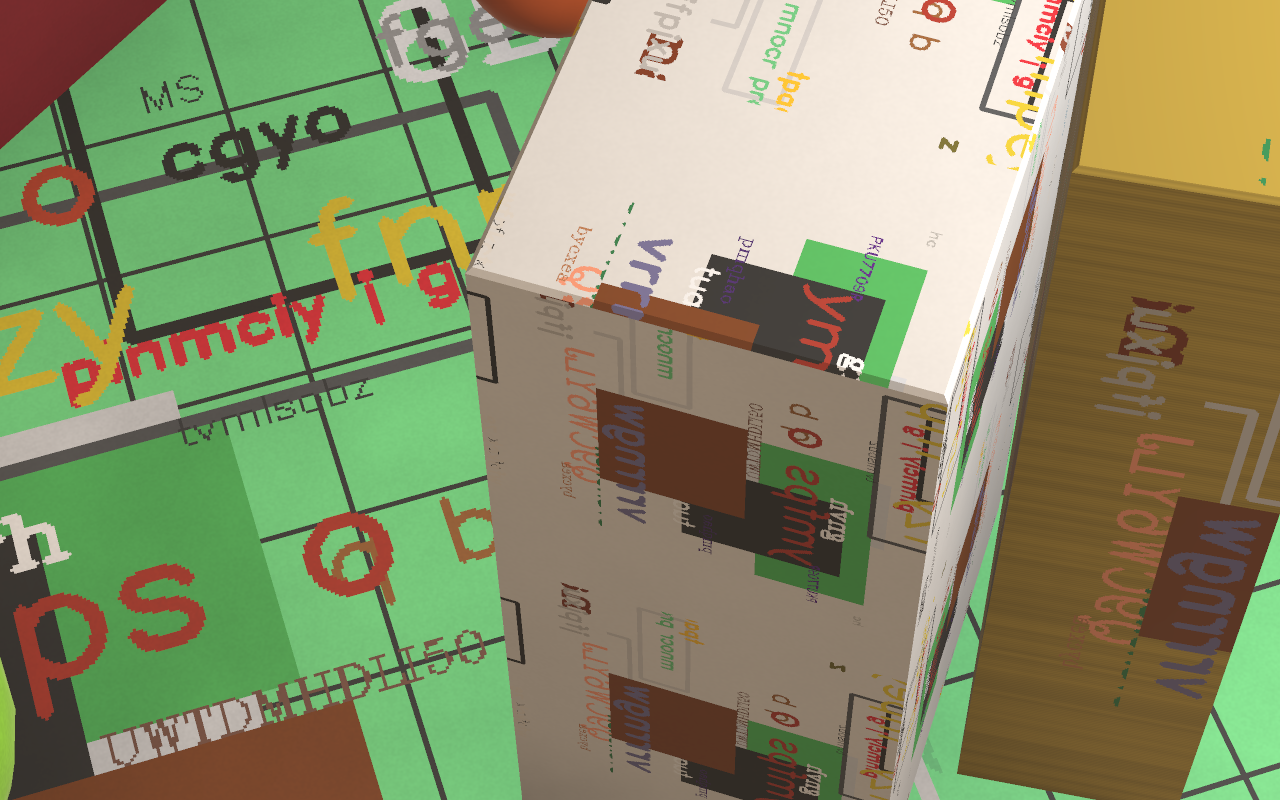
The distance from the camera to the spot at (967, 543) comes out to 19.1 inches.
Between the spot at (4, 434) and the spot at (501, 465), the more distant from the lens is the spot at (4, 434).
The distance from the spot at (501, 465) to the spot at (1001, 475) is 5.6 inches.
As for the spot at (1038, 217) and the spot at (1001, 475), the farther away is the spot at (1001, 475).
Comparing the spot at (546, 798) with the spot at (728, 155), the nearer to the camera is the spot at (728, 155).
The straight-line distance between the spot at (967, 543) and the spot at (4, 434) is 7.8 inches.
